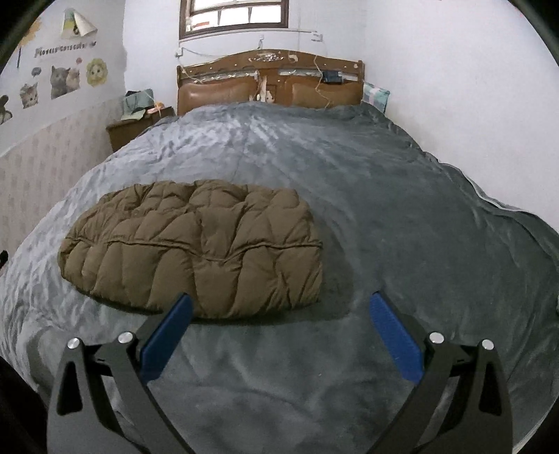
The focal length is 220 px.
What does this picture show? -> It shows a bedroom seen from a gripper's camera, with a brown padded item spread on a bed covered in blue-grey fabric, a wooden headboard under a window, and animal decorations on the left wall.
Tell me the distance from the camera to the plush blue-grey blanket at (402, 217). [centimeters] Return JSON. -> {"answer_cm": 48.9}
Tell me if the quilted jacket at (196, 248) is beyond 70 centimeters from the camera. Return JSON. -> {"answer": false}
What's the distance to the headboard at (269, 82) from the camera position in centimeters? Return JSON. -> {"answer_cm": 160.4}
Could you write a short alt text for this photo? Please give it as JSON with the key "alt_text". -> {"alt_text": "A brown quilted item lies on a bed with a blue-grey cover, with a wooden headboard behind and gripper fingers in the foreground."}
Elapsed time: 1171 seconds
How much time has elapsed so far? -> The elapsed time is 1171 seconds.
